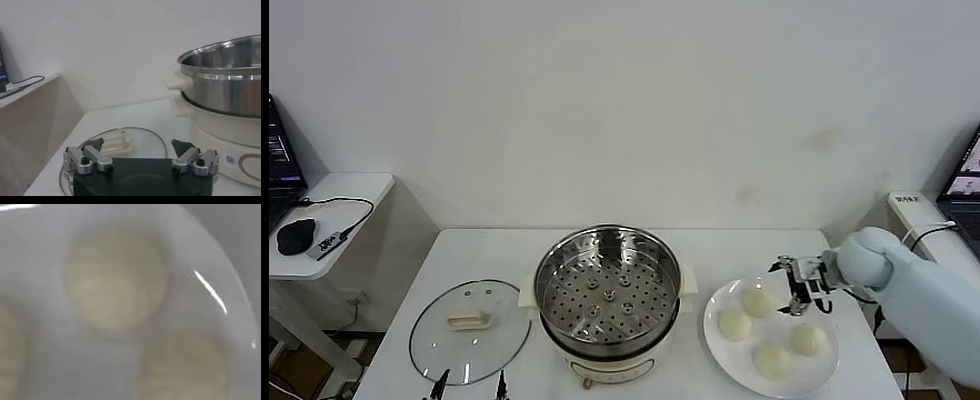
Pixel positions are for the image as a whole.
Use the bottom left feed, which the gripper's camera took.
Q: Give the depth of the point at 256,236 relative to the camera. In millimetres, please. Digits only.
A: 334
Q: How far is the point at 16,223 to the point at 248,393? In millimetres, please. Digits only.
A: 228
Q: How far is the point at 155,307 from me, looking through this camera? In millimetres, please. Digits only.
A: 290
Q: Any idea how far the point at 199,297 is from the point at 241,318? In millimetres, please. Digits only.
A: 41
Q: Tell me how far into the scene the point at 16,223 sits, measured from the camera. In millimetres, please. Digits only.
A: 268
